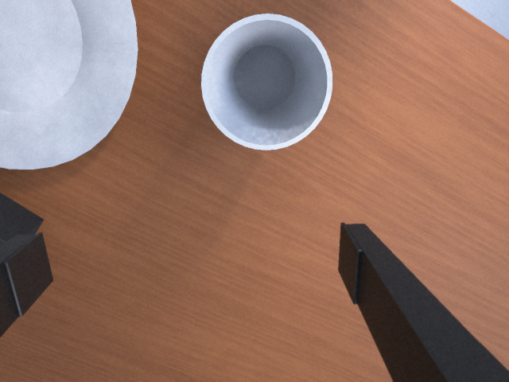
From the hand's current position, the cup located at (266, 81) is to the right.
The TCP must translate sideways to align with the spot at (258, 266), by 3 cm to the right.
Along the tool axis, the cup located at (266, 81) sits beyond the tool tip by 19 cm.
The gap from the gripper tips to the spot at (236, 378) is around 33 cm.
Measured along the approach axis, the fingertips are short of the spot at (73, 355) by 21 cm.
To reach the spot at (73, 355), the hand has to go left.
